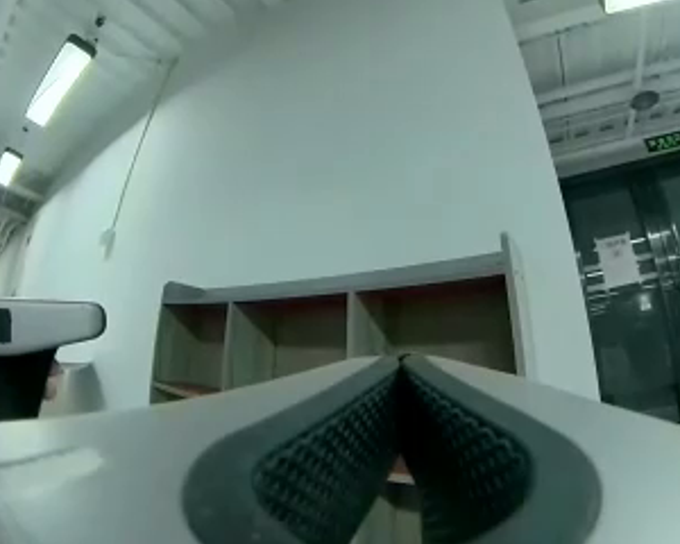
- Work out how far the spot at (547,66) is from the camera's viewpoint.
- about 1.666 m
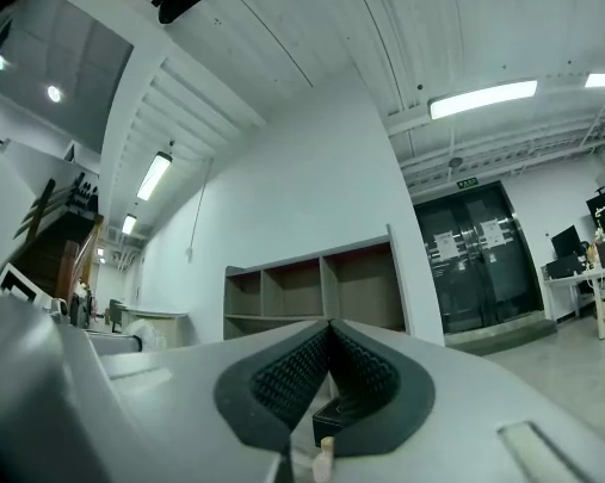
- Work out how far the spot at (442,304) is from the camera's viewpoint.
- about 2.323 m
